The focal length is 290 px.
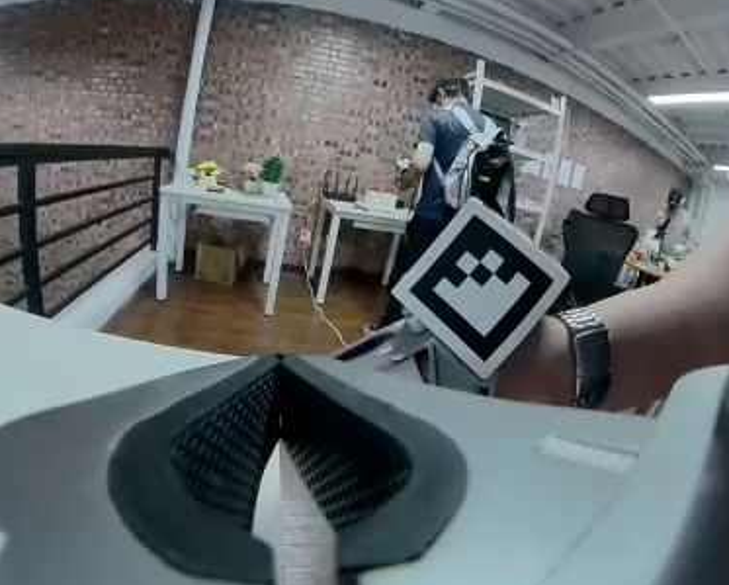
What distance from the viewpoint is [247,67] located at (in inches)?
73.87

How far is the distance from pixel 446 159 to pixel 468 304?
1.60 m

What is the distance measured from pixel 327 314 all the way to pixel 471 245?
83.28 inches

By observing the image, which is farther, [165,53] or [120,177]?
[120,177]

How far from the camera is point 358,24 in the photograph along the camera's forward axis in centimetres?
197.9

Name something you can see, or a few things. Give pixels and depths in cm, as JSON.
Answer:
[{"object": "person", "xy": [446, 155], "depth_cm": 152.4}]

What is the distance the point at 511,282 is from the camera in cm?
15.2

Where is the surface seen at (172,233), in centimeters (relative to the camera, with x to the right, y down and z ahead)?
(-158.9, -43.6, 210.1)

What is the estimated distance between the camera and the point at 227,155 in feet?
7.08

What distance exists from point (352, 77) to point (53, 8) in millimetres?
3159

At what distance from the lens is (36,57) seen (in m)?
1.07

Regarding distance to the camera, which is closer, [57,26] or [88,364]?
[88,364]

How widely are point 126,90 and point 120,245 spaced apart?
149.2 cm

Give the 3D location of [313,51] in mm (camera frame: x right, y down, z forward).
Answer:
(-332, -2044, 1984)

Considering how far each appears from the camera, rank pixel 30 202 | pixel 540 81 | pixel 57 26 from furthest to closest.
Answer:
pixel 540 81
pixel 57 26
pixel 30 202

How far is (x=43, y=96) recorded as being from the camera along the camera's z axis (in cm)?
129.7

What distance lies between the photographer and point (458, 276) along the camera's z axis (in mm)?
159

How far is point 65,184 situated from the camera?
1766 mm
